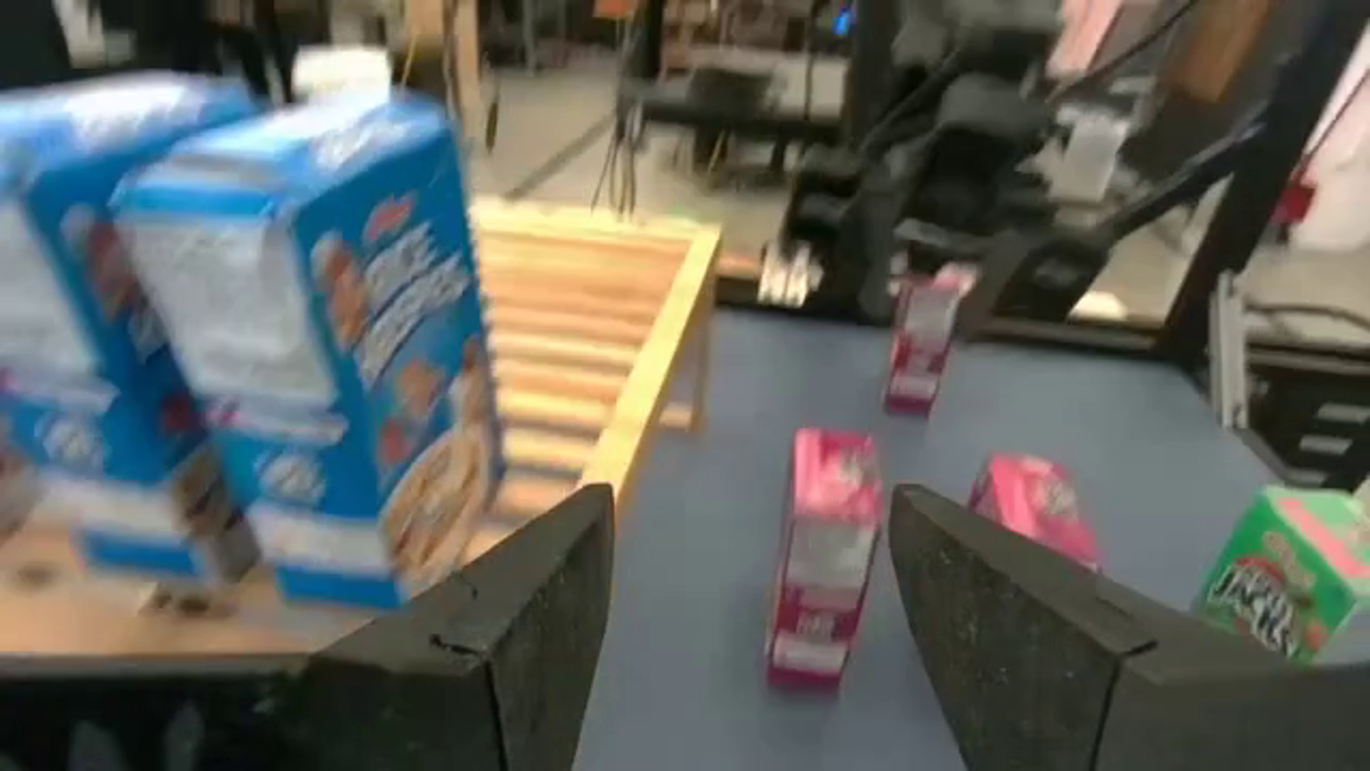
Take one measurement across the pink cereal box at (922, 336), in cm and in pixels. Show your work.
Real size ~ 4.9 cm
Edges: (893, 327), (950, 345)
Size in the image = sqrt((950 - 893)**2 + (345 - 327)**2) = 60 px
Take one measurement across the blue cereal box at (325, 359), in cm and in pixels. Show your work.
Real size ~ 7.7 cm
Edges: (204, 408), (478, 298)
Size in the image = sqrt((478 - 204)**2 + (408 - 298)**2) = 295 px
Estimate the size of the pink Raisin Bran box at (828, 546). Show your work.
Real size ~ 13.5 cm
Edges: (809, 683), (844, 433)
Size in the image = sqrt((844 - 809)**2 + (683 - 433)**2) = 252 px
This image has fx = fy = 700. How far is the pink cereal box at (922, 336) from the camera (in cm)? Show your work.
Distance from the camera = focal length * real size / size in the image = 700 * 4.9 / 60 = 57.2 cm
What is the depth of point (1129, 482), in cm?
55.4
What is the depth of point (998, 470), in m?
0.353
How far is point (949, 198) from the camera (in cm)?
41.3
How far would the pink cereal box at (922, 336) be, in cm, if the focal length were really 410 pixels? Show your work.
Distance from the camera = focal length * real size / size in the image = 410 * 4.9 / 60 = 33.5 cm
